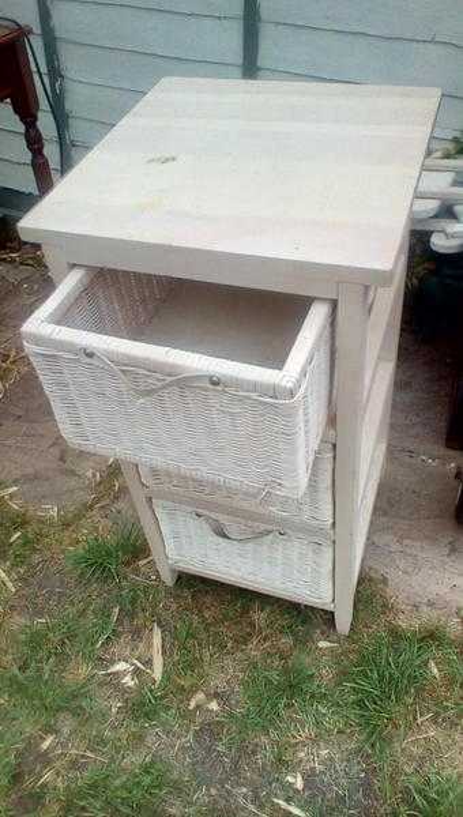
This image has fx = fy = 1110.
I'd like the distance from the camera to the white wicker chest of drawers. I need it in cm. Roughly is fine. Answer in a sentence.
Looking through the camera, the white wicker chest of drawers is about 128 centimeters away.
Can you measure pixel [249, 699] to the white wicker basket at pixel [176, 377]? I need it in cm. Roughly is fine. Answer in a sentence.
The 3D distance between pixel [249, 699] and the white wicker basket at pixel [176, 377] comes to 71 centimeters.
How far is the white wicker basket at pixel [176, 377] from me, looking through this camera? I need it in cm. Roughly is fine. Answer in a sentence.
By my estimate, the white wicker basket at pixel [176, 377] is 122 centimeters from the camera.
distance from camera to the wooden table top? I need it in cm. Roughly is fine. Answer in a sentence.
The wooden table top appears at a camera distance of 137 centimeters.
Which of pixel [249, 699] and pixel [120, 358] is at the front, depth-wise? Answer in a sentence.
The nearer to the camera, of pixel [249, 699] and pixel [120, 358], is pixel [120, 358].
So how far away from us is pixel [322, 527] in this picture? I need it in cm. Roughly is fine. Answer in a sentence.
Pixel [322, 527] lies at roughly 156 centimeters from the camera.
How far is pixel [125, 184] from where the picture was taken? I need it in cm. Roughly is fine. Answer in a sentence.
The camera sees pixel [125, 184] at a depth of 139 centimeters.
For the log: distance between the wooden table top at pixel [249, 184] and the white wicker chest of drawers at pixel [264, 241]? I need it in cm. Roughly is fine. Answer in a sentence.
Going straight from the wooden table top at pixel [249, 184] to the white wicker chest of drawers at pixel [264, 241] covers 13 centimeters.
